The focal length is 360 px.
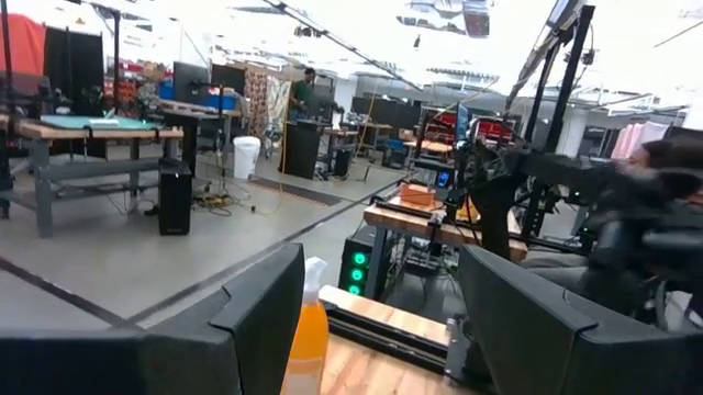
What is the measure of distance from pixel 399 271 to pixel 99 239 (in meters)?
2.46

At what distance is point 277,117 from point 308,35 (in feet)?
4.67

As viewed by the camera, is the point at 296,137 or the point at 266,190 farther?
the point at 296,137

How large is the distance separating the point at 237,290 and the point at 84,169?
3.85 meters

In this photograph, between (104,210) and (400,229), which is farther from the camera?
(104,210)

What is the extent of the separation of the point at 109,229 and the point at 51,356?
3.76 meters

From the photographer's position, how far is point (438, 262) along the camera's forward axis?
2.80m

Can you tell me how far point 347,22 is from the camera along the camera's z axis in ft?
18.33

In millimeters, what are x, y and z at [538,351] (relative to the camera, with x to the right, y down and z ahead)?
(36, 30, 69)

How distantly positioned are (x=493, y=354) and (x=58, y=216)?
13.604 ft

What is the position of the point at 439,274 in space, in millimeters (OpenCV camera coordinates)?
(668, 578, 2757)

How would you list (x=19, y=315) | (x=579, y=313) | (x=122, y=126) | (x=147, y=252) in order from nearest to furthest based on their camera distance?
(x=579, y=313), (x=19, y=315), (x=147, y=252), (x=122, y=126)

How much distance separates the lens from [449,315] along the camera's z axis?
2.28 metres

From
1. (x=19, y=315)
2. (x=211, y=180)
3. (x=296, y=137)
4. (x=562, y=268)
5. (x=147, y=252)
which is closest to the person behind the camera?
(x=562, y=268)

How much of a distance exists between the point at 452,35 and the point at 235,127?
3.62 metres

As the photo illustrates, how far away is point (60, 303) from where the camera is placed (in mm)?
2066

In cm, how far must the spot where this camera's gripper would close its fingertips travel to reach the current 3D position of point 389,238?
199.1

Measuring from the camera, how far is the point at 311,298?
50.2cm

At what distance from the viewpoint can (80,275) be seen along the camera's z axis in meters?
2.37

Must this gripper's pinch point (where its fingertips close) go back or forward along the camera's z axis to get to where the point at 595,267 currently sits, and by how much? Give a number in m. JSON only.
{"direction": "forward", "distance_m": 0.334}

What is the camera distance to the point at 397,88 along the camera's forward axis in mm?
5790

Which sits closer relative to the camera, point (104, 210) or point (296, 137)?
point (104, 210)

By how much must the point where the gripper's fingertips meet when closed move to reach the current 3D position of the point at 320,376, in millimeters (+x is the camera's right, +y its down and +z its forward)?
(-60, 241, 412)

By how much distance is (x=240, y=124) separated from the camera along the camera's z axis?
18.618ft

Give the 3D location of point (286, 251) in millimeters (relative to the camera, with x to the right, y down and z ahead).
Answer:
(-18, 14, 97)

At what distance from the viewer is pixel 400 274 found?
2.65 meters

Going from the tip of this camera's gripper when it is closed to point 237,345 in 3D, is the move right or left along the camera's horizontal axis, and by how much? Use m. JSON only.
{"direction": "left", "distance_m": 0.029}
